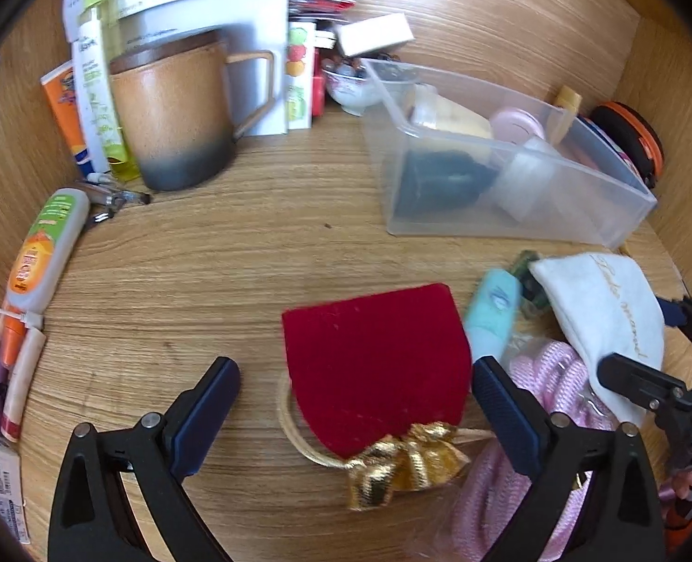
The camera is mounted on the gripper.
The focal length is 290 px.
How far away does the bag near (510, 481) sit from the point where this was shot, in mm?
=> 77 mm.
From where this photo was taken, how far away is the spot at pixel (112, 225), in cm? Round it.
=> 16 cm.
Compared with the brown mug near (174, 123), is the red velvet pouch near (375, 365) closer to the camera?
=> Yes.
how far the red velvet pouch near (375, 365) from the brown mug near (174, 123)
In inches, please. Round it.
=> 7 in.
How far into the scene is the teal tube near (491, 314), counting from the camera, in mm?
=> 131 mm.
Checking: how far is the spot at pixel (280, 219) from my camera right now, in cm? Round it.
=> 18 cm.
